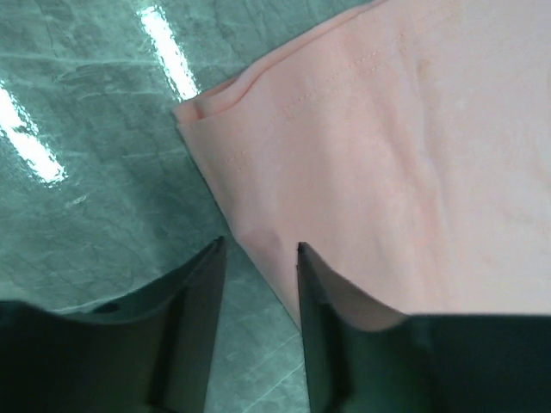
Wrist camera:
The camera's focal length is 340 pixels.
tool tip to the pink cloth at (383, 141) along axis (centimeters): 7
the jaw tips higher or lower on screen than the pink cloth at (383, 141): lower
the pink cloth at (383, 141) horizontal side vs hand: right
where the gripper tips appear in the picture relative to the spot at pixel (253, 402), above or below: above
